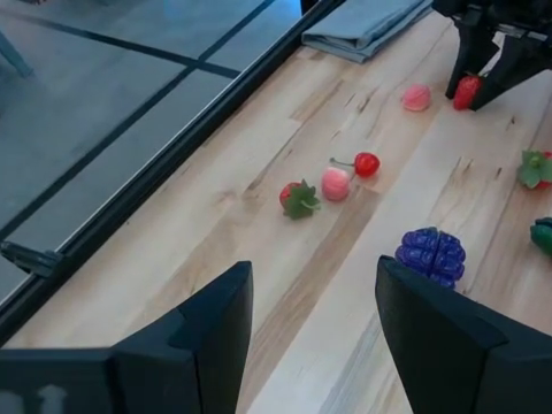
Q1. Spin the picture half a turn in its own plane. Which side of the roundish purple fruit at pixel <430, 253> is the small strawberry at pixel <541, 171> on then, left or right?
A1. left

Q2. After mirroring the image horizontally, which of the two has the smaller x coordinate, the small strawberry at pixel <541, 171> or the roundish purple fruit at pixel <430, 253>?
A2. the small strawberry

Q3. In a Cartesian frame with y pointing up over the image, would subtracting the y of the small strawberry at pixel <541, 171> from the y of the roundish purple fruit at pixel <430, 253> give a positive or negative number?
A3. negative

